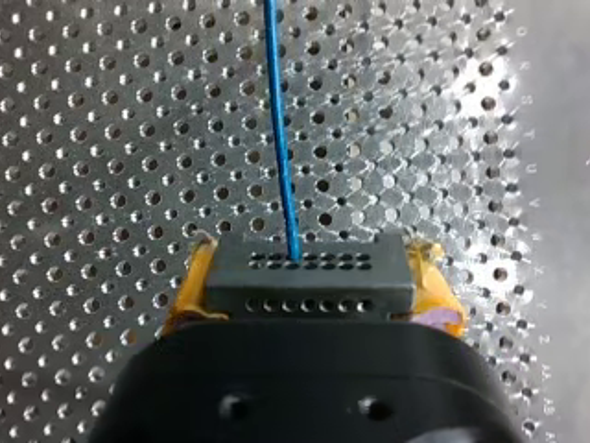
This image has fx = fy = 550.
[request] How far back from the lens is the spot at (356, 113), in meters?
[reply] It's roughly 0.343 m from the lens.
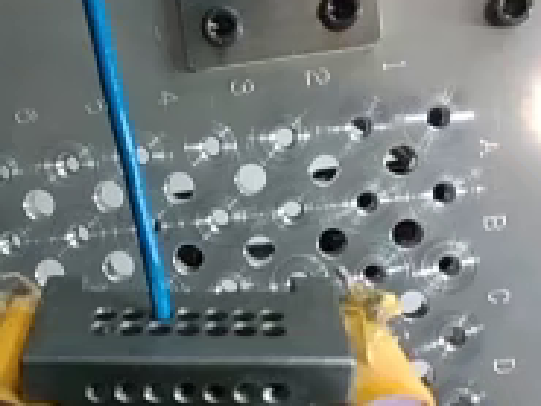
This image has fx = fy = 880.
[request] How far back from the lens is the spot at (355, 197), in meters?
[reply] It's roughly 0.257 m from the lens.
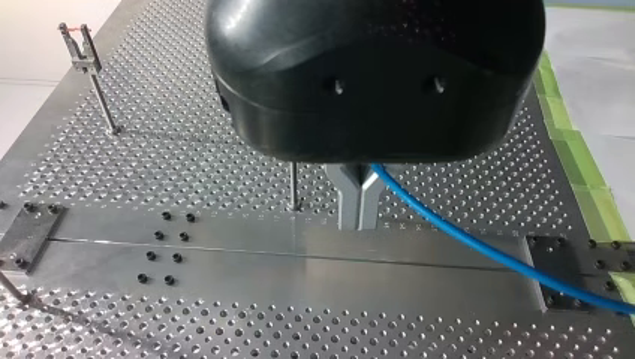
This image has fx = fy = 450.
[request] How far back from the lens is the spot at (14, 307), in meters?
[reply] It's roughly 0.486 m from the lens.
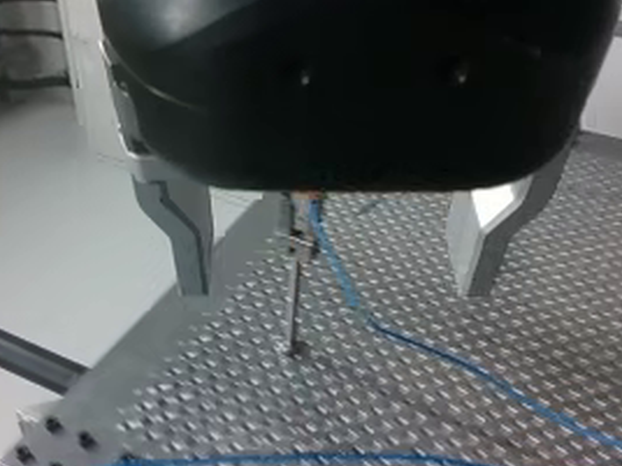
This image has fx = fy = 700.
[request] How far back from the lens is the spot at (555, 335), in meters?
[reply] It's roughly 0.627 m from the lens.
